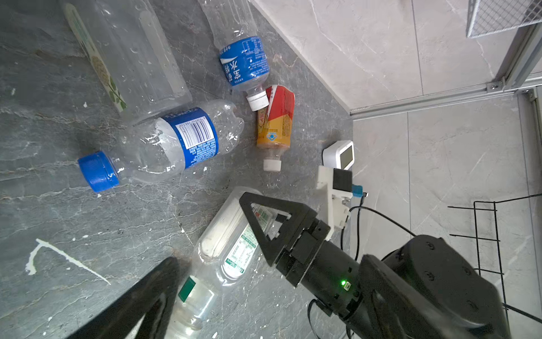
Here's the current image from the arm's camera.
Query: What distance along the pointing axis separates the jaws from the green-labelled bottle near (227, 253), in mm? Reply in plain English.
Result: The approach depth from the fingertips to the green-labelled bottle near (227, 253) is about 103 millimetres.
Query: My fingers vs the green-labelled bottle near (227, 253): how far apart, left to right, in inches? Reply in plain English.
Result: The lateral move that lines the hand up with the green-labelled bottle near (227, 253) is 2.1 inches to the left.
